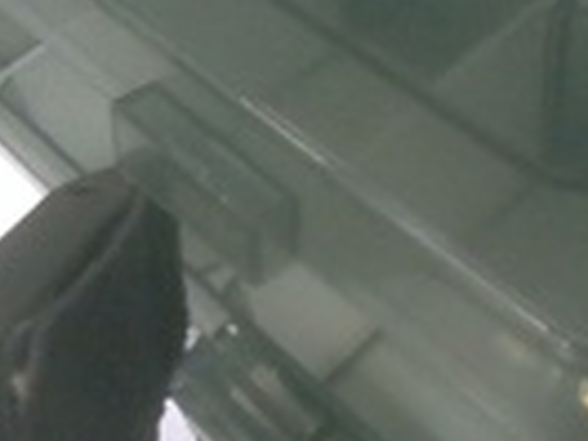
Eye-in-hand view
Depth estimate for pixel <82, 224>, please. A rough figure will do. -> Estimated at 0.08m.
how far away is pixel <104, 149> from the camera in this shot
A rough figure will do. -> The depth is 0.11m.
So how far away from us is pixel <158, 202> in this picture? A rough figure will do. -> 0.09m or so.
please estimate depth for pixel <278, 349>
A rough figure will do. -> Its depth is about 0.09m.
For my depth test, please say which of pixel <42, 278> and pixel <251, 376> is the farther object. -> My answer is pixel <251, 376>.
